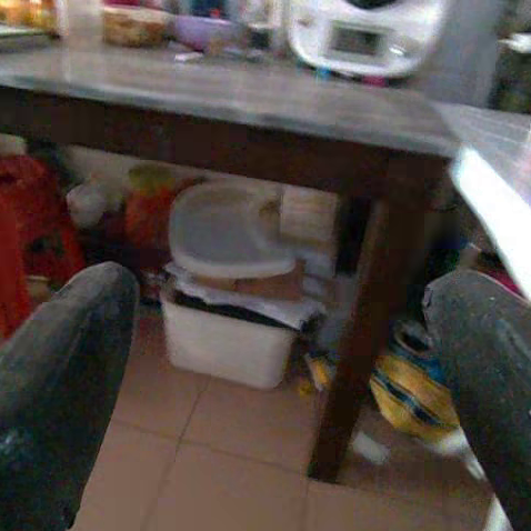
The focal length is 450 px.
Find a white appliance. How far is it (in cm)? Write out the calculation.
Pixel: (366, 38)
Endpoints: (289, 38), (438, 38)
Size in the image = 438 − 289 = 149 px
True size ≈ 26.6 cm
Distance = focal length × true size / size in the image = 450 × 26.6 / 149 = 80.3 cm
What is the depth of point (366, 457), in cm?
92.5
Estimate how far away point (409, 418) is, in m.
0.854
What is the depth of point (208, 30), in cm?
92.1
